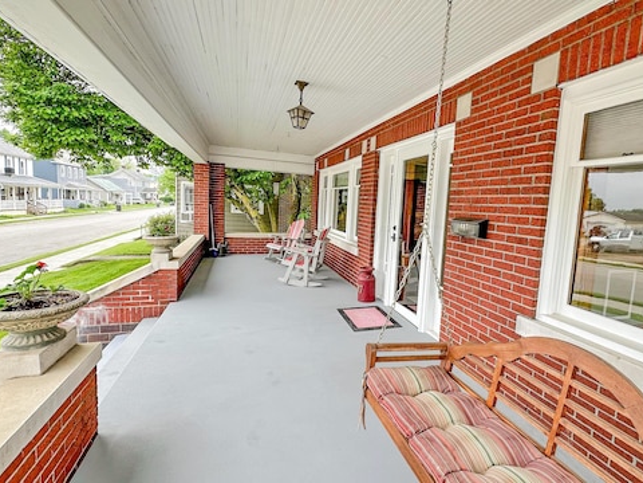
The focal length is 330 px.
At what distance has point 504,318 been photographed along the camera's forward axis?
2282 millimetres

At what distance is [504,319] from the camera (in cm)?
228

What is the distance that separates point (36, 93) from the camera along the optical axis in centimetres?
669

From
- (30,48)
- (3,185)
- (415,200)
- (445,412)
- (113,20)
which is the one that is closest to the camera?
(445,412)

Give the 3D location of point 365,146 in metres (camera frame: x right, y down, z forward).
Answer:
(0.75, -1.52, 5.20)

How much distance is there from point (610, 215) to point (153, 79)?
3691 mm

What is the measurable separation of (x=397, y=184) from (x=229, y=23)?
2539 mm

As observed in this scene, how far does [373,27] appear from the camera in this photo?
87.1 inches

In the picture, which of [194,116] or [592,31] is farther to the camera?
[194,116]

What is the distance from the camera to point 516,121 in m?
2.20

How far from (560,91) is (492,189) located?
772mm

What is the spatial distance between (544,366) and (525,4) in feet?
6.55

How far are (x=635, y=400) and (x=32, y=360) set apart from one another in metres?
2.45

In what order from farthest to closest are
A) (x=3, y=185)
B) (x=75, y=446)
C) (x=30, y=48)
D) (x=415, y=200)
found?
(x=3, y=185), (x=30, y=48), (x=415, y=200), (x=75, y=446)

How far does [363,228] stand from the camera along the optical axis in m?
5.14

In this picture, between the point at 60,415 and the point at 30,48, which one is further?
the point at 30,48

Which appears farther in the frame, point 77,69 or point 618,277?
point 77,69

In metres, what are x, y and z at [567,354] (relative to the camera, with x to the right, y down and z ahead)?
(1.02, 0.47, 1.24)

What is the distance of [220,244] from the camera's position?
819 cm

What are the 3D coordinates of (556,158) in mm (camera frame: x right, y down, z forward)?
(1514, -527, 1925)

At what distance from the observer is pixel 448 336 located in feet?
9.71

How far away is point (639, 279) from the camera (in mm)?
1747

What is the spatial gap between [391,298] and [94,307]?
365 centimetres
